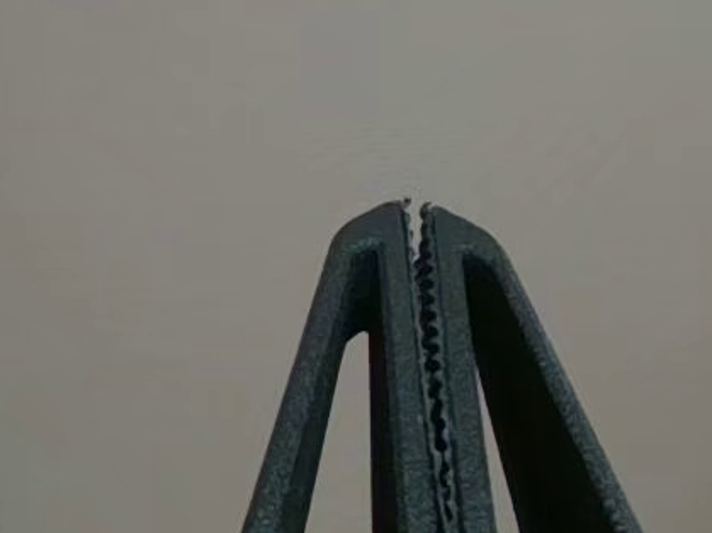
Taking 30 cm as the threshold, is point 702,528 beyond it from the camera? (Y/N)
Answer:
Y
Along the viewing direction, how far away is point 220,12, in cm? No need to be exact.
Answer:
50 cm
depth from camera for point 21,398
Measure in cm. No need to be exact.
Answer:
61 cm
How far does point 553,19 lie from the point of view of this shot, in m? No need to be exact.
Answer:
0.50 m
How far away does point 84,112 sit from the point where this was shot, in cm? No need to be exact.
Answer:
53 cm
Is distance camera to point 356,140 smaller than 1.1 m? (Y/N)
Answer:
Y
